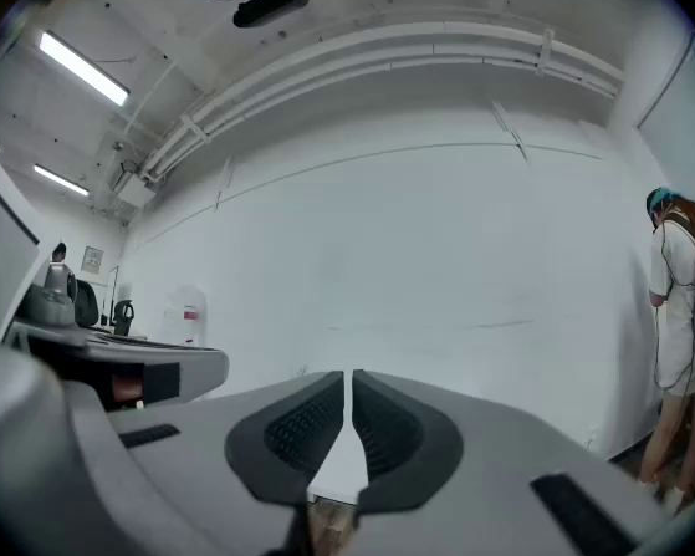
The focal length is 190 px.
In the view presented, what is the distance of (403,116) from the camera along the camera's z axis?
1.121 meters

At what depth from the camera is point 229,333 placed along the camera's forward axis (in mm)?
1136

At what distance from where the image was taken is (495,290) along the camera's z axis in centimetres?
73.4

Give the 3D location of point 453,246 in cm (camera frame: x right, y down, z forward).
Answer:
(51.2, -15.2, 83.7)

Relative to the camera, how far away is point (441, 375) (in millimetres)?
729

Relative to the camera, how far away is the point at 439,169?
0.944m

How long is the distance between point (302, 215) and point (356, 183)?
391 mm

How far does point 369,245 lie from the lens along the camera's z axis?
967 mm

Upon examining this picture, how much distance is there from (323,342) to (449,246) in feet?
2.579

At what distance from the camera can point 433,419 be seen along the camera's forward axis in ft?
0.179

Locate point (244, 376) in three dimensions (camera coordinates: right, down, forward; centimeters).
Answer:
(-65.9, 62.7, 102.8)

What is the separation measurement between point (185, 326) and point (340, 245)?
5.024 ft

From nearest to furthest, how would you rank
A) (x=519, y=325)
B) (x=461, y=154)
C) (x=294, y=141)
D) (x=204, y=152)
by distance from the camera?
1. (x=519, y=325)
2. (x=461, y=154)
3. (x=294, y=141)
4. (x=204, y=152)

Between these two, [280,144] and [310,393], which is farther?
[280,144]

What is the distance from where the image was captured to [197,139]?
4.486ft

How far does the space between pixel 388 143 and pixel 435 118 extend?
431 millimetres

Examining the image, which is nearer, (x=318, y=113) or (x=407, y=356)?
(x=407, y=356)

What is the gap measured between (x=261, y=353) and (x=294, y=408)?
3.778 ft

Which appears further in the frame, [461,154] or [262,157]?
[262,157]

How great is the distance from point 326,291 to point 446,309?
1.964 ft

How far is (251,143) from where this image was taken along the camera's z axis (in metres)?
1.624

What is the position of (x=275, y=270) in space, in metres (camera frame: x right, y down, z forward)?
(-0.446, -0.047, 1.119)

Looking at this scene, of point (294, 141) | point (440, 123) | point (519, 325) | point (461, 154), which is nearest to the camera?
point (519, 325)
